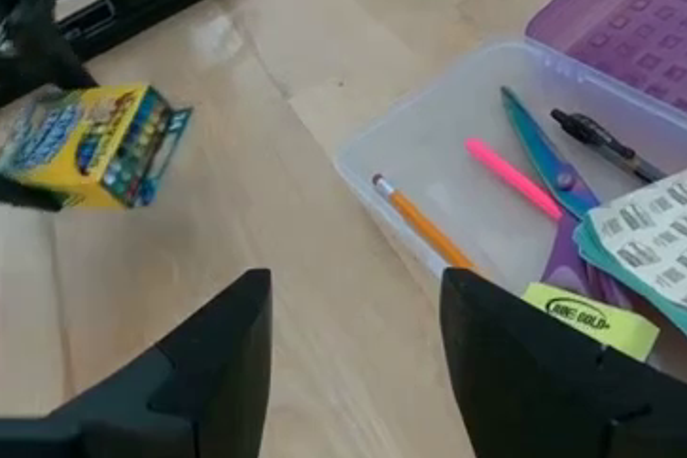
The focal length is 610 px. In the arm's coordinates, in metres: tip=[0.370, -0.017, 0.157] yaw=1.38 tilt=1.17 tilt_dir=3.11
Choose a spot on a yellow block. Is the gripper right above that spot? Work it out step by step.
Yellow block: pixel (616, 326)
Spot straight below the gripper: below the picture
Gap right in the picture ≈ 0.064 m
Gap up in the picture ≈ 0.059 m
Picture right, in the arm's axes = (cos(yaw), sin(yaw)) = (cos(1.38), sin(1.38)) = (0.190, 0.982)
Picture up, in the arm's axes = (-sin(yaw), cos(yaw)) = (-0.982, 0.190)
Move = gap right × picture right + gap up × picture up = 0.064 × (0.190, 0.982) + 0.059 × (-0.982, 0.190) = (-0.046, 0.074) m
Target = tip + move = (0.370, -0.017) + (-0.046, 0.074) = (0.324, 0.057) m
Length of the move = √((-0.046)² + 0.074²) = 0.087 m
Lined up (within 0.02 m)? 0.087 ≥ 0.02, so no
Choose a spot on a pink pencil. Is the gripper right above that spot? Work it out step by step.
Pink pencil: pixel (475, 146)
Spot straight below the gripper: below the picture
Gap right in the picture ≈ 0.036 m
Gap up in the picture ≈ 0.190 m
Picture right, in the arm's axes = (cos(yaw), sin(yaw)) = (cos(1.38), sin(1.38)) = (0.190, 0.982)
Picture up, in the arm's axes = (-sin(yaw), cos(yaw)) = (-0.982, 0.190)
Move = gap right × picture right + gap up × picture up = 0.036 × (0.190, 0.982) + 0.190 × (-0.982, 0.190) = (-0.180, 0.071) m
Target = tip + move = (0.370, -0.017) + (-0.180, 0.071) = (0.190, 0.054) m
Length of the move = √((-0.180)² + 0.071²) = 0.193 m
Lined up (within 0.02 m)? 0.193 ≥ 0.02, so no
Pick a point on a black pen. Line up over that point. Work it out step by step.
Black pen: pixel (585, 129)
Spot straight below the gripper: below the picture
Gap right in the picture ≈ 0.090 m
Gap up in the picture ≈ 0.181 m
Picture right, in the arm's axes = (cos(yaw), sin(yaw)) = (cos(1.38), sin(1.38)) = (0.190, 0.982)
Picture up, in the arm's axes = (-sin(yaw), cos(yaw)) = (-0.982, 0.190)
Move = gap right × picture right + gap up × picture up = 0.090 × (0.190, 0.982) + 0.181 × (-0.982, 0.190) = (-0.161, 0.123) m
Target = tip + move = (0.370, -0.017) + (-0.161, 0.123) = (0.209, 0.106) m
Length of the move = √((-0.161)² + 0.123²) = 0.203 m
Lined up already (within 0.02 m)? 0.203 ≥ 0.02, so no
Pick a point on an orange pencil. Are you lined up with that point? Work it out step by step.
Orange pencil: pixel (417, 220)
Spot straight below the gripper: below the picture
Gap right in the picture ≈ -0.003 m
Gap up in the picture ≈ 0.149 m
Picture right, in the arm's axes = (cos(yaw), sin(yaw)) = (cos(1.38), sin(1.38)) = (0.190, 0.982)
Picture up, in the arm's axes = (-sin(yaw), cos(yaw)) = (-0.982, 0.190)
Move = gap right × picture right + gap up × picture up = -0.003 × (0.190, 0.982) + 0.149 × (-0.982, 0.190) = (-0.147, 0.025) m
Target = tip + move = (0.370, -0.017) + (-0.147, 0.025) = (0.223, 0.008) m
Length of the move = √((-0.147)² + 0.025²) = 0.149 m
Lined up (within 0.02 m)? 0.149 ≥ 0.02, so no
